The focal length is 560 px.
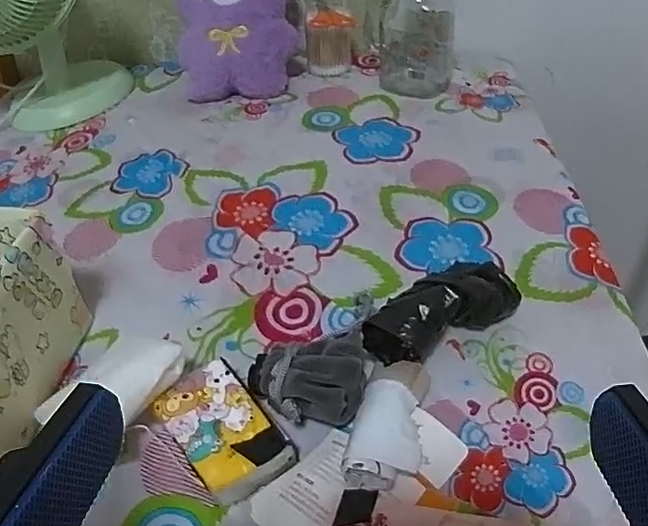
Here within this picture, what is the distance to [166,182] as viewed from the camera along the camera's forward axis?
19.82 inches

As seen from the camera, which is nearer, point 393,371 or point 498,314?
point 393,371

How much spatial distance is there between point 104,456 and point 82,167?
49.3 centimetres

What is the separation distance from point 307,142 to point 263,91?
0.381ft

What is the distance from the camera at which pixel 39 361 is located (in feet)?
1.002

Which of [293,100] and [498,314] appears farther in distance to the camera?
[293,100]

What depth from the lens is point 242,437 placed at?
0.923 ft

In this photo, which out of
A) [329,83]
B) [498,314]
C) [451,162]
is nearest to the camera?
[498,314]

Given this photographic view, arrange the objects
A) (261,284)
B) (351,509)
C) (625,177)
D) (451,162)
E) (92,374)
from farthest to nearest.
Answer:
(625,177)
(451,162)
(261,284)
(92,374)
(351,509)

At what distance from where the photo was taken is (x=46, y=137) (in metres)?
0.590

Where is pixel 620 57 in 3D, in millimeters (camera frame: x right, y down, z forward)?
(422, -291, 687)

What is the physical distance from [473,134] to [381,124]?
0.095 m

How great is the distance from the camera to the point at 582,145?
2.589 ft

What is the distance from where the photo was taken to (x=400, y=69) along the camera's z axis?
589mm

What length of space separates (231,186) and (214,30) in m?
0.214

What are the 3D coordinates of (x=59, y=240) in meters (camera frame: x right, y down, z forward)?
(-0.227, -0.017, 0.445)

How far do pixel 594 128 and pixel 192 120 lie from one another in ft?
1.908

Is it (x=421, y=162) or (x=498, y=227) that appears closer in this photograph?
(x=498, y=227)

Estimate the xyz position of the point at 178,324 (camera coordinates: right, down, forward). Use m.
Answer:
(-0.099, 0.042, 0.373)

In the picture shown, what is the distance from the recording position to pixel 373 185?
18.97 inches

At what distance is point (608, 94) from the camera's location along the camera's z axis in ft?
2.389

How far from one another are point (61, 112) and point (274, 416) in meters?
0.486

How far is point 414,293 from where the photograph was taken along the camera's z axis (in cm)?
33.2
